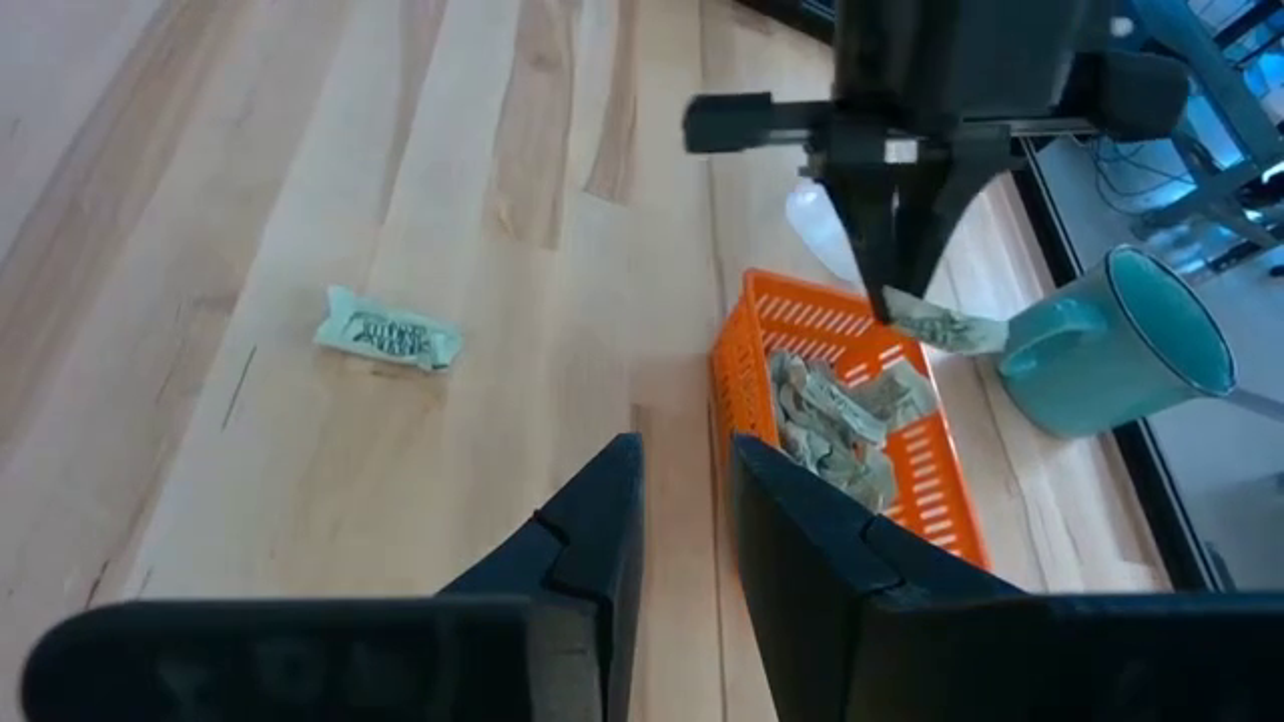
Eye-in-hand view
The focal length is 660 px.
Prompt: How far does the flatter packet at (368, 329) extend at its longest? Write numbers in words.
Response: Five centimetres

